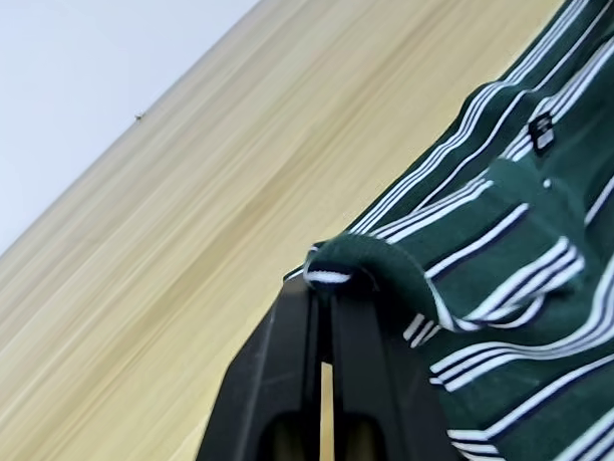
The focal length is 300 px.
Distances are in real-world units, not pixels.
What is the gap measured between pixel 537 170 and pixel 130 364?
0.31m

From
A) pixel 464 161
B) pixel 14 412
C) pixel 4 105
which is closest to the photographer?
pixel 464 161

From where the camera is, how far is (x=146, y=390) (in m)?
0.22

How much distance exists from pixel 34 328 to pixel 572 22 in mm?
609

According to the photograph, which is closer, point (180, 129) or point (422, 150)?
point (422, 150)

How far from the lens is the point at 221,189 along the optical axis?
0.34 metres

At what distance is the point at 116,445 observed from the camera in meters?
0.20

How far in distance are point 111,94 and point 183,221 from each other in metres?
0.40

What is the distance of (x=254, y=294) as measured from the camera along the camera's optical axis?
0.736ft

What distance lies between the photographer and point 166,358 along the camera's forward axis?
22.9cm

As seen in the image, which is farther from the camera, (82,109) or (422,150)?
(82,109)

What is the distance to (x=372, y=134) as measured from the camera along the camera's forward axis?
26.5 cm

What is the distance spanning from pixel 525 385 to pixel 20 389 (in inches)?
17.06

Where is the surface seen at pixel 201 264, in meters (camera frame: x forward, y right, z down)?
(0.276, -0.096, 0.031)

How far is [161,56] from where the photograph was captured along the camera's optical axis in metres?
0.60

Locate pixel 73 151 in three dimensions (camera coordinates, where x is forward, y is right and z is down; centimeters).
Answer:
(57.7, -42.5, -14.4)

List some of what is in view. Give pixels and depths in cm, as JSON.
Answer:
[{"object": "pinched cloth", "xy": [341, 261], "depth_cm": 7.3}]

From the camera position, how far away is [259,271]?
236 mm
